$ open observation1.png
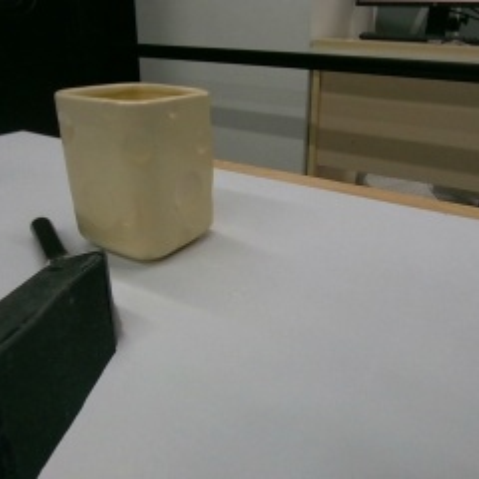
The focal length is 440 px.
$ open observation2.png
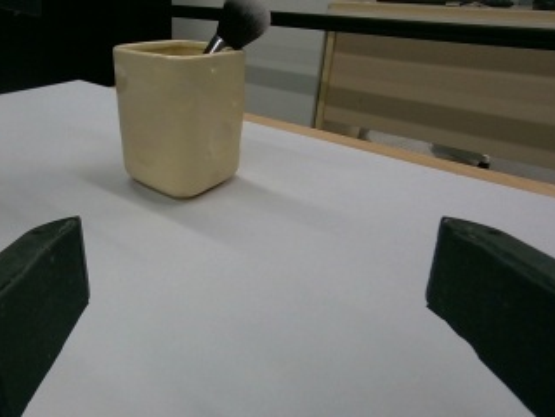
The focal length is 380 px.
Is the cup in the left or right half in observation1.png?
left
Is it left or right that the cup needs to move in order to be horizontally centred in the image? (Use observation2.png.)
right
